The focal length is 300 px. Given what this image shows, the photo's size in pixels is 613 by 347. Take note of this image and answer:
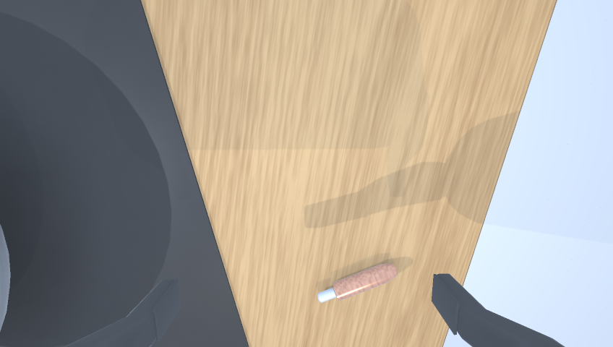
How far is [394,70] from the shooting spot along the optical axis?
14.7 centimetres

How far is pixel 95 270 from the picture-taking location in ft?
0.564

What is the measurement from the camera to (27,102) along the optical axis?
15.0cm

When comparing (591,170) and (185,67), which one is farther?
(591,170)

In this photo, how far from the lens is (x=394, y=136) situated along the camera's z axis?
155mm

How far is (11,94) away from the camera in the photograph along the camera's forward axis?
0.489ft

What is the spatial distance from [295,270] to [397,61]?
126 mm

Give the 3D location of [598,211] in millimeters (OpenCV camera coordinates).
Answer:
(1002, 130, 1020)

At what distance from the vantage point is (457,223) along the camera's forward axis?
166mm

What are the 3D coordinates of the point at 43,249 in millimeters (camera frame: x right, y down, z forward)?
(-149, 43, 169)

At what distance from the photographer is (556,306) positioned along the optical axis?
110.8cm

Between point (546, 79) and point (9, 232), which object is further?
point (546, 79)

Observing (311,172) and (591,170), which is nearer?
(311,172)

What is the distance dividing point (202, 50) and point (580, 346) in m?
1.664

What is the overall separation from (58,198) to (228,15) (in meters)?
0.133

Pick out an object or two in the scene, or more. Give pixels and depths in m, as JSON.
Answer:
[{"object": "plug", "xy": [359, 283], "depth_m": 0.164}]

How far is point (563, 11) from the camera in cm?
87.5

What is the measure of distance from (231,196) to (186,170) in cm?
2.7
